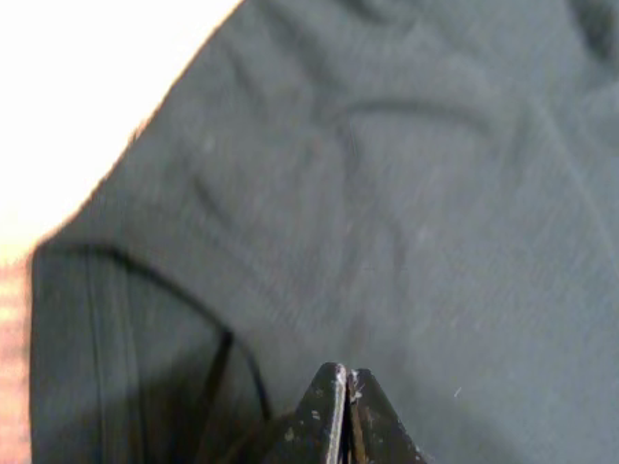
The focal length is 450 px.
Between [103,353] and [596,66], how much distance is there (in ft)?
1.033

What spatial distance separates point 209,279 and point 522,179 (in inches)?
6.61

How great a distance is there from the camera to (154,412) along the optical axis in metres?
0.151

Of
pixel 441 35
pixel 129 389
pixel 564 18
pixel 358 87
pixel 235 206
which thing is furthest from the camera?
pixel 564 18

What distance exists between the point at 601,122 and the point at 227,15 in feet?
0.750

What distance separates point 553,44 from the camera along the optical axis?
10.24 inches

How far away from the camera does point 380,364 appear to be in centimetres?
18.0

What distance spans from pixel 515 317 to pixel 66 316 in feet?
0.612

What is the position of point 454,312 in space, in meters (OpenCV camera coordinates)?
(0.066, 0.036, 0.197)

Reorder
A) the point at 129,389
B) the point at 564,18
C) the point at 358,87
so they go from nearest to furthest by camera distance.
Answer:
the point at 129,389 < the point at 358,87 < the point at 564,18

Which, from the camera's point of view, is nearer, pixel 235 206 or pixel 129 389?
pixel 129 389

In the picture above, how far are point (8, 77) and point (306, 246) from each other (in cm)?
11.9

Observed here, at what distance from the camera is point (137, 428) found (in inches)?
5.86

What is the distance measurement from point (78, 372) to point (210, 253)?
56 mm

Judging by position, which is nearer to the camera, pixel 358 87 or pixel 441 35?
pixel 358 87

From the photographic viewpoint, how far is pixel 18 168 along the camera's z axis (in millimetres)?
155

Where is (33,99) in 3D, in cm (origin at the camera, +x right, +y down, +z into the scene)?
(-9.4, -4.6, 16.1)

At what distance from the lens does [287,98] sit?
0.193m

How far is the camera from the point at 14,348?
0.144 metres

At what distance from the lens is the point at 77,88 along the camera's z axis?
166mm

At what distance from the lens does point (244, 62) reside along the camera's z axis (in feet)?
0.623

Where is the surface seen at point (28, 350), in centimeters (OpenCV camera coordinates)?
(-8.6, 3.7, 14.5)

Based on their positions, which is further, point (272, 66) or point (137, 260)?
point (272, 66)
